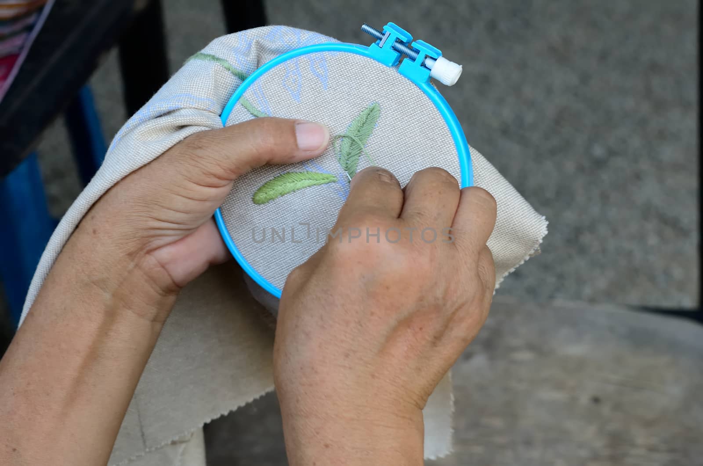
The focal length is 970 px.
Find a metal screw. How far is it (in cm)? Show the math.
Pixel: (394, 46)
Edges: (361, 25), (417, 56)
Apparent span = sqrt((417 - 361)^2 + (56 - 25)^2) = 64 px
Physical span: about 3.1 cm
Depth = focal length * physical span / apparent span = 970 * 3.1 / 64 = 47.0 cm
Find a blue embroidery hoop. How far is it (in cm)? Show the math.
Pixel: (385, 58)
Edges: (216, 219), (438, 50)
Apparent span = sqrt((438 - 216)^2 + (219 - 50)^2) = 279 px
Physical span: about 13.6 cm
Depth = focal length * physical span / apparent span = 970 * 13.6 / 279 = 47.3 cm
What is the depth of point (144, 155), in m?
0.47
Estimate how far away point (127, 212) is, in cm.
47.7
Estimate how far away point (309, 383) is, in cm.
42.9
